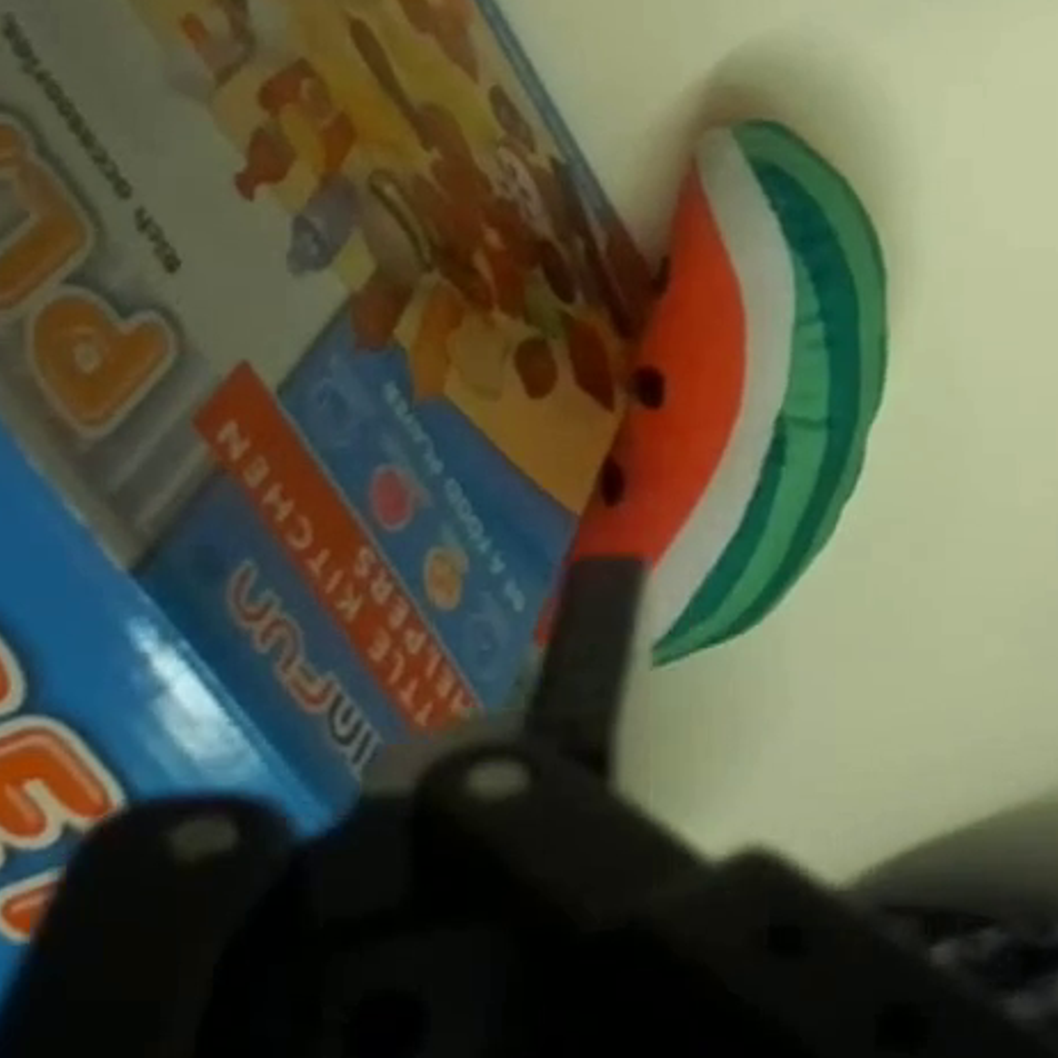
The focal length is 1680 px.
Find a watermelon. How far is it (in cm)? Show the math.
Position in the image: (788, 372)
Endpoints: (675, 661), (821, 156)
Size in the image = √((821 - 675)² + (661 - 156)²) = 526 px
True size ≈ 10.7 cm
Distance from the camera = focal length × true size / size in the image = 1680 × 10.7 / 526 = 34.2 cm
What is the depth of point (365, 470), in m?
0.24
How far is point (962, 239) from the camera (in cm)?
33.4
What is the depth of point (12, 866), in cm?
21.9
